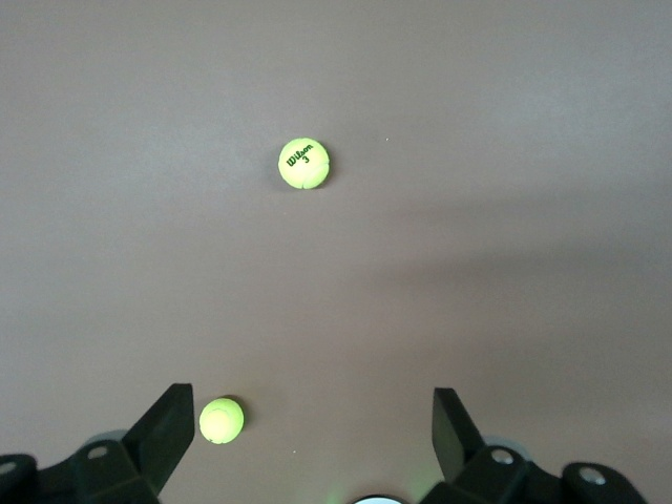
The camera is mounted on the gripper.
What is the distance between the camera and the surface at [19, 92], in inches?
Approx. 23.0 in.
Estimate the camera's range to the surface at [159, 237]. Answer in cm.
Approx. 62.2 cm.
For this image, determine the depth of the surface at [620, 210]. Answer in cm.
Approx. 60.0 cm.
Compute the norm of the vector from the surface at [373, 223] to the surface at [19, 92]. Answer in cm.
Approx. 54.6 cm.
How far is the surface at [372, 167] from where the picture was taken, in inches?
Approx. 23.4 in.
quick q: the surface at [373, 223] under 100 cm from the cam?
Yes.
